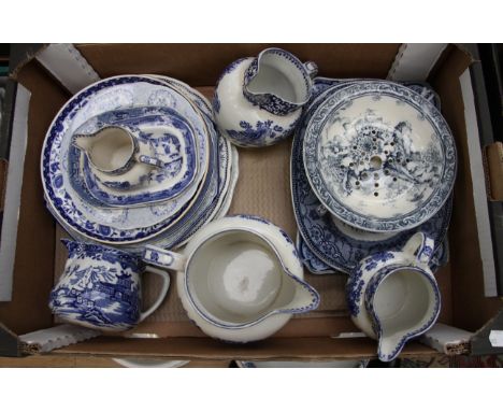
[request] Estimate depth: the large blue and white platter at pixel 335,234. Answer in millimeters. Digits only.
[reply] 1019
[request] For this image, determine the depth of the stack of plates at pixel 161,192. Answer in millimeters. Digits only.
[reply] 973
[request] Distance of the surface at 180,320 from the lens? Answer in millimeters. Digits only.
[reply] 1046
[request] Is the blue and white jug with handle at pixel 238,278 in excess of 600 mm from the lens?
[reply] Yes
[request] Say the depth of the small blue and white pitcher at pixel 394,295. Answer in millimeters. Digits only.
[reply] 985
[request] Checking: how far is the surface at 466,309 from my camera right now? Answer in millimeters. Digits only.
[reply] 977
